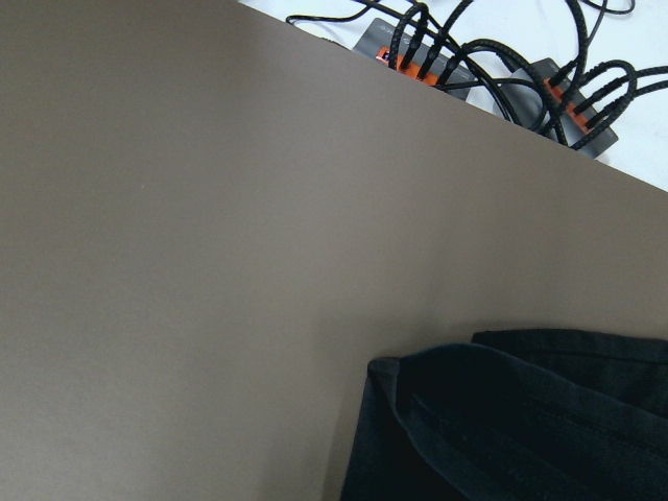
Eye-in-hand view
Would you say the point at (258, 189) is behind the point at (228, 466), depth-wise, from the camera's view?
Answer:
yes
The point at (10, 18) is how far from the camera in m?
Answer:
0.262 m
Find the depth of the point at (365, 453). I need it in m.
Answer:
0.229 m
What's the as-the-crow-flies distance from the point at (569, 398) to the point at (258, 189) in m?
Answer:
0.196 m
